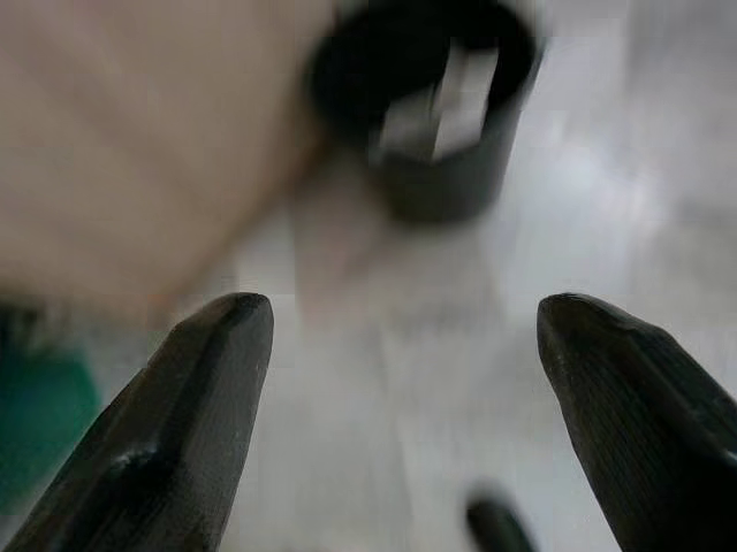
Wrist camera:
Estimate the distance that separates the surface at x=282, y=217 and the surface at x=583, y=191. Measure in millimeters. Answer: 527 mm
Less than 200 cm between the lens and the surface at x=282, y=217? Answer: yep
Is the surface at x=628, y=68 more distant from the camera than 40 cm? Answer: yep
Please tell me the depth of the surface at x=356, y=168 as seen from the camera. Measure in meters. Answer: 0.874 m
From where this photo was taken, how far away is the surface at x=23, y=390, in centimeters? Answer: 78.9 cm
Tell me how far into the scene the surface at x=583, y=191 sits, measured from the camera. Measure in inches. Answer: 30.6 in
